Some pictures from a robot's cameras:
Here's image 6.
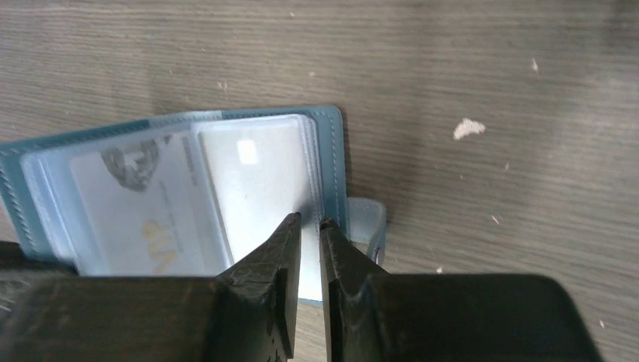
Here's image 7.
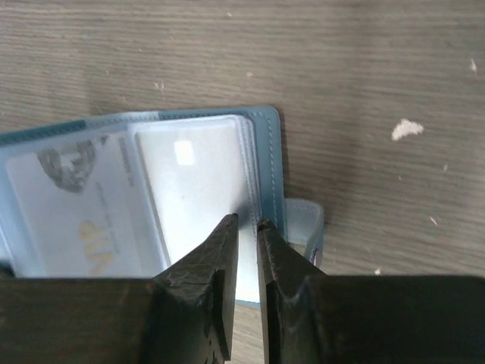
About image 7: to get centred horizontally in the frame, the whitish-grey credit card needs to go right.
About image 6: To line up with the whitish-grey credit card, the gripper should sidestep left.
